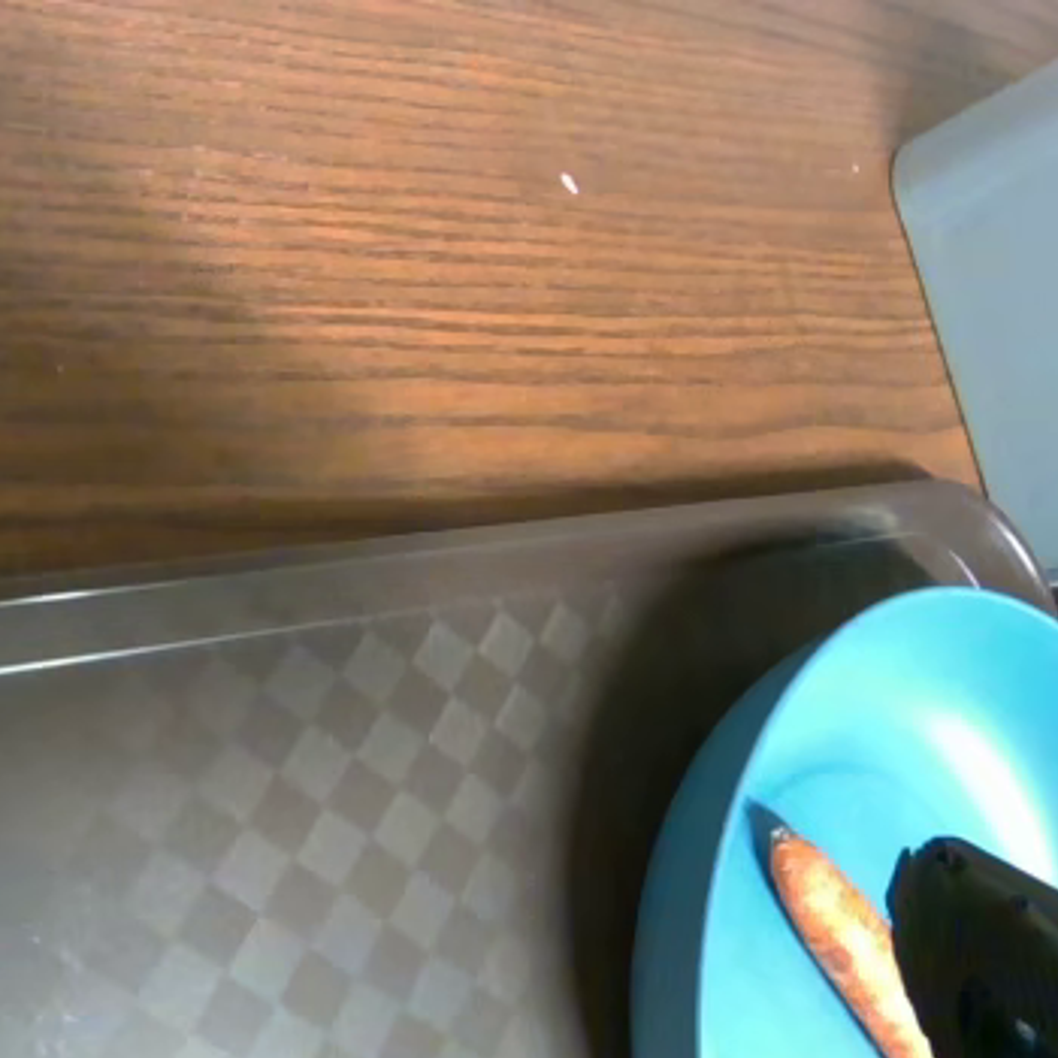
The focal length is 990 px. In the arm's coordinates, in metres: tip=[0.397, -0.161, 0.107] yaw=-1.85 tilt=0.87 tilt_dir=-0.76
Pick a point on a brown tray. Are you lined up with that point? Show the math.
Brown tray: at (297, 769)
Going straight down, the gripper lands at: (154, 859)
Error right in the picture: about 0.028 m
Error up in the picture: about 0.018 m
Picture right, in the arm's axes = (cos(yaw), sin(yaw)) = (cos(-1.85), sin(-1.85)) = (-0.276, -0.961)
Picture up, in the arm's axes = (-sin(yaw), cos(yaw)) = (0.961, -0.276)
Move = error right * picture right + error up * picture up = 0.028 * (-0.276, -0.961) + 0.018 * (0.961, -0.276) = (0.010, -0.032) m
Target = tip + move = (0.397, -0.161) + (0.010, -0.032) = (0.407, -0.193) m
Distance to move = sqrt(0.010^2 + (-0.032)^2) = 0.034 m
Lined up (within 0.02 m)? 0.034 >= 0.02, so no
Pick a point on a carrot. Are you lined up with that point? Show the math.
Carrot: at (841, 926)
Going straight down, the gripper lands at: (154, 859)
Error right in the picture: about 0.165 m
Error up in the picture: about -0.017 m
Picture right, in the arm's axes = (cos(yaw), sin(yaw)) = (cos(-1.85), sin(-1.85)) = (-0.276, -0.961)
Picture up, in the arm's axes = (-sin(yaw), cos(yaw)) = (0.961, -0.276)
Move = error right * picture right + error up * picture up = 0.165 * (-0.276, -0.961) + (-0.017) * (0.961, -0.276) = (-0.062, -0.154) m
Target = tip + move = (0.397, -0.161) + (-0.062, -0.154) = (0.335, -0.315) m
Distance to move = sqrt((-0.062)^2 + (-0.154)^2) = 0.166 m
Lined up (within 0.02 m)? 0.166 >= 0.02, so no
